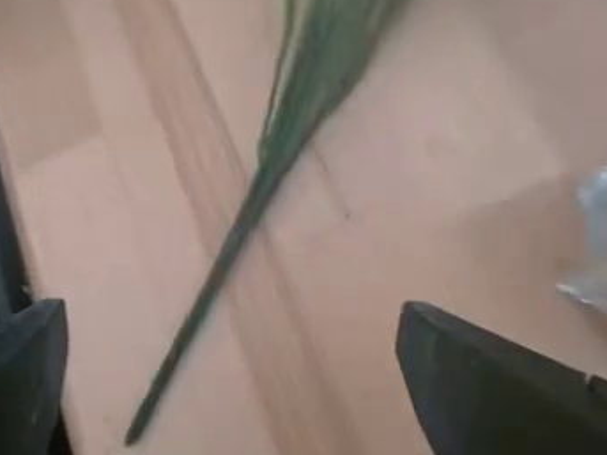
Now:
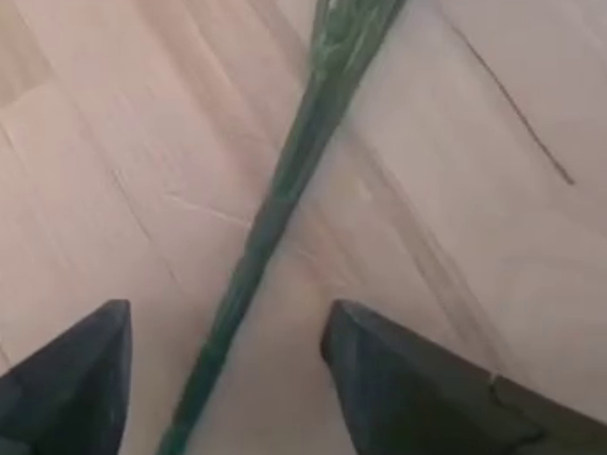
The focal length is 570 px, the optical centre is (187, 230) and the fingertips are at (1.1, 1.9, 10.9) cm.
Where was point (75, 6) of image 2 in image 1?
[122, 98]
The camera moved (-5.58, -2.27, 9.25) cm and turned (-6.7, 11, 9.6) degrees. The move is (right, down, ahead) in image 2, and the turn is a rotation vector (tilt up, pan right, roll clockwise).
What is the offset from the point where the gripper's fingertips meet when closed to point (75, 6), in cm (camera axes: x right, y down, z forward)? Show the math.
Same point in image 1: (122, 98)
Lens distortion: small
Without the rotation = (122, 98) rotated by (6.7, -11, -9.6) degrees = (-26, 41)
Parallax in x = -26 - 75 = -101 px
Pixels from centre = -26 - 187 = -213 px
Depth = (focal length * move right - pixels from centre * move ahead) / parallax = (570 * (-5.58) - (-213) * 9.25) / (-101) = (-3180.6 - (-1970.25)) / (-101) = -1210.35 / (-101) = 12.0 cm
Right of the camera = (x - centre x) * depth / focal length = (75 - 187) * 12.0 / 570 = -2.4 cm
Down from the camera = (y - centre y) * depth / focal length = (6 - 230) * 12.0 / 570 = -4.7 cm
From the fingertips = (right, down, depth) - fingertips = (-2.4, -4.7, 12.0) - (1.1, 1.9, 10.9) = (-3.5, -6.6, 1.1) cm
Is that point where the fingertips would close? no
